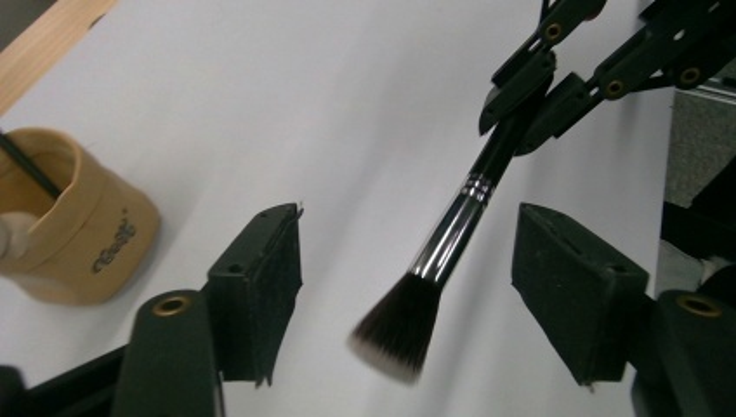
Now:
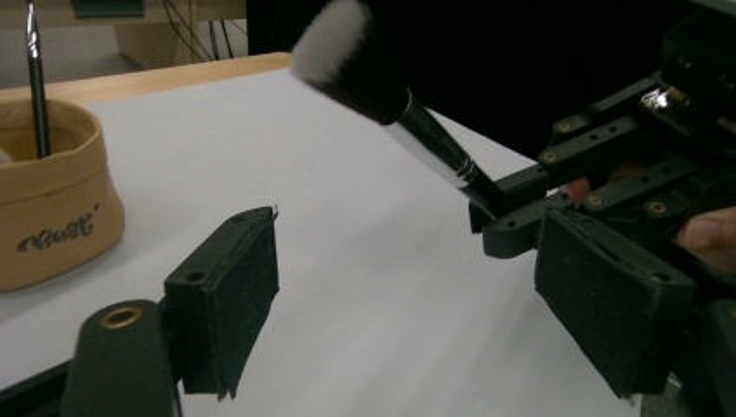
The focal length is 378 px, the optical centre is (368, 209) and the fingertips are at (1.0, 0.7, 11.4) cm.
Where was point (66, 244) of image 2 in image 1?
[124, 250]
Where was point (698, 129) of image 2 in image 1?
out of view
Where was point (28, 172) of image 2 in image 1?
[56, 219]
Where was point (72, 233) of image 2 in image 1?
[122, 241]
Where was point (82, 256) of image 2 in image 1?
[140, 251]
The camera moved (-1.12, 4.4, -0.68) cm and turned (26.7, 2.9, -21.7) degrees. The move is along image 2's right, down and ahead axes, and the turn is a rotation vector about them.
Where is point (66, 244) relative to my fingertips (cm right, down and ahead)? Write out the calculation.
In image 1: (124, 250)
Lens distortion: small
Corrected for the turn = (124, 250) rotated by (-26.7, -2.9, 21.7) degrees = (33, 331)
Shift in y = 331 - 244 = 87 px
Pixels from centre = 331 - 209 = 122 px
Depth = (focal length × move down - pixels from centre × move ahead) / shift = (378 × 4.4 - 122 × (-0.68)) / 87 = (1663.2 - (-82.96)) / 87 = 1746.16 / 87 = 20.1 cm
Right of the camera ≈ -16.3 cm
Down from the camera ≈ 1.9 cm
Offset = (right, down, depth) - fingertips = (-16.3, 1.9, 20.1) - (1.0, 0.7, 11.4) = (-17.3, 1.2, 8.7) cm
Between the fingers? no
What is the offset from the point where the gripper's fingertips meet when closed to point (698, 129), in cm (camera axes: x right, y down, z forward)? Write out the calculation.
In image 1: out of view, so can't triangulate
Depth by eye ≈ 16.2 cm
Right of the camera ≈ 14.3 cm
Down from the camera ≈ -3.4 cm
Offset = (right, down, depth) - fingertips = (14.3, -3.4, 16.2) - (1.0, 0.7, 11.4) = (13.3, -4.1, 4.8) cm
Between the fingers? no
